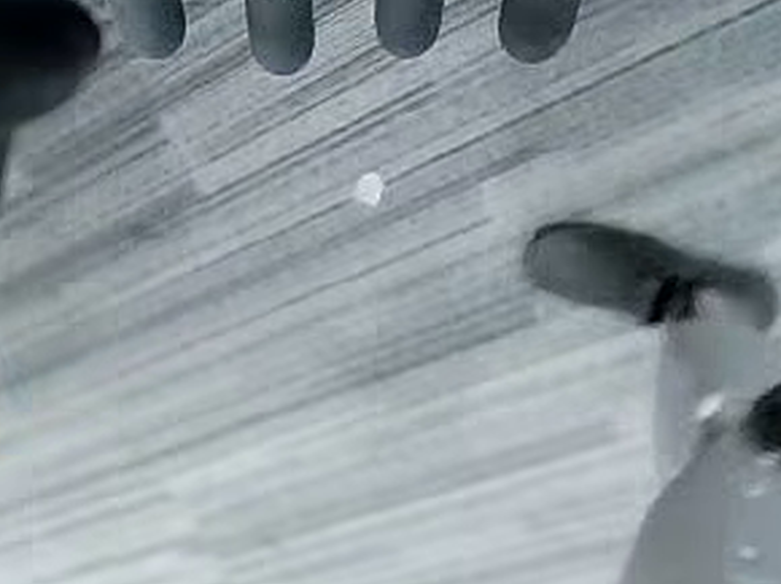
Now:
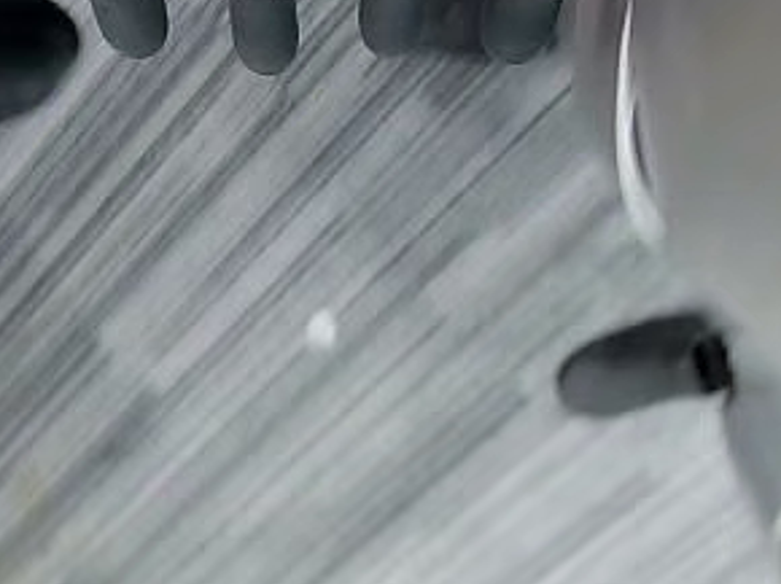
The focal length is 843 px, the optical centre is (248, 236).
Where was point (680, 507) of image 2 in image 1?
[630, 456]
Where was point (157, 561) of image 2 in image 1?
[151, 339]
